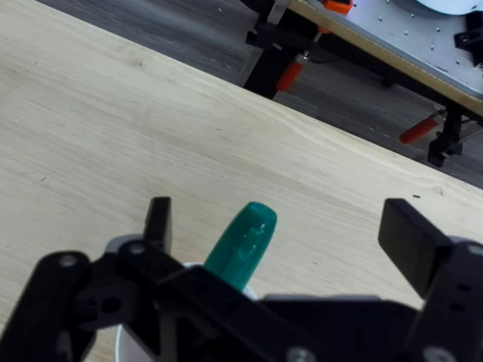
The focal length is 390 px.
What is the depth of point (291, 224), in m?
0.300
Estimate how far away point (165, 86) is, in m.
0.326
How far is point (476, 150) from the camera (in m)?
1.600
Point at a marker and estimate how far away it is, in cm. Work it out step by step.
Position in the image: (241, 246)
Edges: (225, 230), (263, 254)
Size in pixels = sqrt((263 - 225)^2 + (254 - 230)^2) = 45 px
Actual size: about 1.9 cm
Depth = focal length * actual size / size in pixels = 390 * 1.9 / 45 = 16.5 cm
